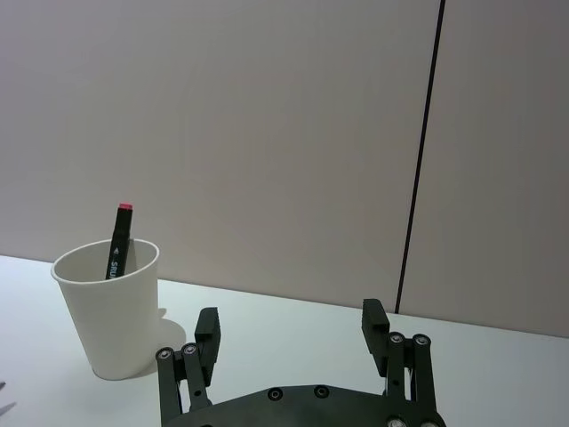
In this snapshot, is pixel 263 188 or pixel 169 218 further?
pixel 169 218

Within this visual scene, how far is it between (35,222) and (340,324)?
0.46 metres

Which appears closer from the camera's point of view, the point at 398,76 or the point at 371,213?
the point at 398,76

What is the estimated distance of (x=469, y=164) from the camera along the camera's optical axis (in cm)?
34.9

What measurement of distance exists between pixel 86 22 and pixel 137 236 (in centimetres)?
26.4

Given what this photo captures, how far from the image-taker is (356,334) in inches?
15.58

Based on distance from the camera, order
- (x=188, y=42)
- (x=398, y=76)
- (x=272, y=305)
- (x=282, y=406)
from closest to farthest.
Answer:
(x=282, y=406) < (x=398, y=76) < (x=188, y=42) < (x=272, y=305)

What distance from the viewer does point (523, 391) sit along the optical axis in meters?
0.33

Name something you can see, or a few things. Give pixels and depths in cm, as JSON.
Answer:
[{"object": "plain white cup", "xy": [109, 316], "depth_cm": 29.7}, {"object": "red end cap", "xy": [125, 206], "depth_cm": 34.3}]

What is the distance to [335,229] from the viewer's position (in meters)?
0.41

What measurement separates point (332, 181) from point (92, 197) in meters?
0.33

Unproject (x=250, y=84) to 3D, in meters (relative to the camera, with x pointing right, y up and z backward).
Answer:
(-0.034, 0.137, -0.373)

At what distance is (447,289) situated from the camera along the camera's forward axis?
1.319 ft

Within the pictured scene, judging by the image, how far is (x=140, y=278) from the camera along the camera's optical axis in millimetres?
299

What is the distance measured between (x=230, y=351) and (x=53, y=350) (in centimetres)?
18.8

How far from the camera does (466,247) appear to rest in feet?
1.25

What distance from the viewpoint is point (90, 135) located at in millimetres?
443

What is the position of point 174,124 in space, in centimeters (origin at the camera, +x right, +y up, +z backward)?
(-12.6, 10.4, -41.0)
